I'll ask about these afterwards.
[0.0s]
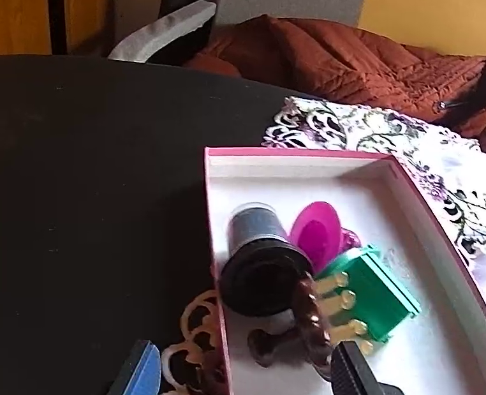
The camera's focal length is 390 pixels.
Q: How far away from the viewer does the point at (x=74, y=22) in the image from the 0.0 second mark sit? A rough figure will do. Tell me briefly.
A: It's roughly 1089 mm from the lens.
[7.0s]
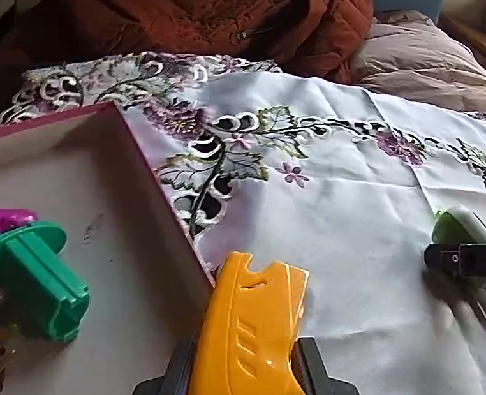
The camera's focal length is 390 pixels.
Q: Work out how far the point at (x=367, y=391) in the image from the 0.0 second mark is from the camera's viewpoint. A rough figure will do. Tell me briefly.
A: 82 mm or so.
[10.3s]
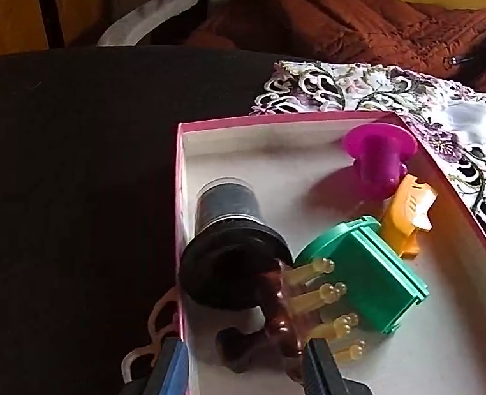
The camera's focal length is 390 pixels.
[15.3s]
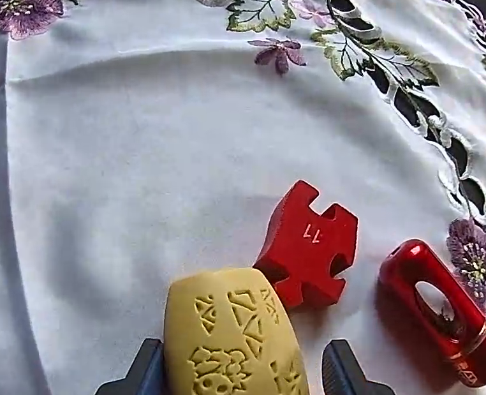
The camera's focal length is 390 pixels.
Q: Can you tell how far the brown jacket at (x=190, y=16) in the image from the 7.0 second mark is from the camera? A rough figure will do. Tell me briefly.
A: That's 692 mm.
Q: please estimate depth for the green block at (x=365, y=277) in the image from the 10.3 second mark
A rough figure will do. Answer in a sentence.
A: The green block at (x=365, y=277) in the image from the 10.3 second mark sits about 195 mm away.
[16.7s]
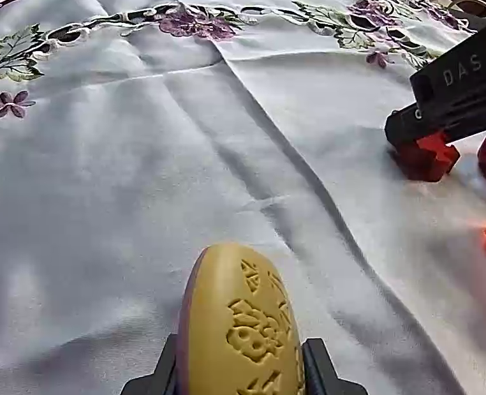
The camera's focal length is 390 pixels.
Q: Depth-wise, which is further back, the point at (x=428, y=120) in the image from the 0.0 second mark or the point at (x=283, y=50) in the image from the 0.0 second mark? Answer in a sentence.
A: The point at (x=283, y=50) in the image from the 0.0 second mark is more distant.
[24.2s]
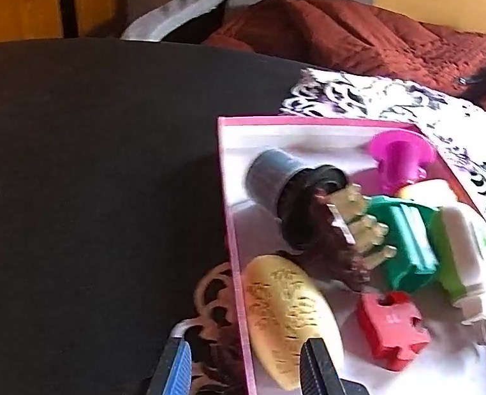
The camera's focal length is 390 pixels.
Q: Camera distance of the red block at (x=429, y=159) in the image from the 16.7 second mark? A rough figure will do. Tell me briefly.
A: Approximately 196 mm.
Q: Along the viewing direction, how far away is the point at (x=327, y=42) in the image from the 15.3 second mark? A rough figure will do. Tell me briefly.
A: Maybe 212 mm.
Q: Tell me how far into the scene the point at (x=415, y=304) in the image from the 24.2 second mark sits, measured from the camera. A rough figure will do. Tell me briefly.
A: I'd estimate 229 mm.
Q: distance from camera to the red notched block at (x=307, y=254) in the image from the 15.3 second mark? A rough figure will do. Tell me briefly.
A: Close to 136 mm.
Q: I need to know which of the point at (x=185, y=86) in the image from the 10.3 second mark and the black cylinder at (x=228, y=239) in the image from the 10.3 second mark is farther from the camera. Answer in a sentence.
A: The point at (x=185, y=86) in the image from the 10.3 second mark is the farther one.
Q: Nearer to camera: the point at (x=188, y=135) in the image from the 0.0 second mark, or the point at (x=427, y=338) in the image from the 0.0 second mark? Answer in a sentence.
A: The point at (x=427, y=338) in the image from the 0.0 second mark sits closer.
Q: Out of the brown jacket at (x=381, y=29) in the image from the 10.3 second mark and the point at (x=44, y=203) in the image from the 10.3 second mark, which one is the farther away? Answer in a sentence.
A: The brown jacket at (x=381, y=29) in the image from the 10.3 second mark is further away.
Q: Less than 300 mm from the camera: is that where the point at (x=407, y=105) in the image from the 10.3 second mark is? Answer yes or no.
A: No.
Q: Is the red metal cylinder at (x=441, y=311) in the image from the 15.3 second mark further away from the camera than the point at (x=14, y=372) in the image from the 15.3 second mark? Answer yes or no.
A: Yes.
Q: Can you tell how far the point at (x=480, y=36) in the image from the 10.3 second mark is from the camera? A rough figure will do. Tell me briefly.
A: Close to 619 mm.
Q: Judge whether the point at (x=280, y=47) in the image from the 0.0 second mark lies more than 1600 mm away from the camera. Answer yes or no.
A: No.
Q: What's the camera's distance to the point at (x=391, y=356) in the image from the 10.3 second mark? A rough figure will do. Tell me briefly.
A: That's 191 mm.
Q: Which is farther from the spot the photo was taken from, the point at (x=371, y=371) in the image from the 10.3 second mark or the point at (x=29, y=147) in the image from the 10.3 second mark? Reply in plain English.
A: the point at (x=29, y=147) in the image from the 10.3 second mark
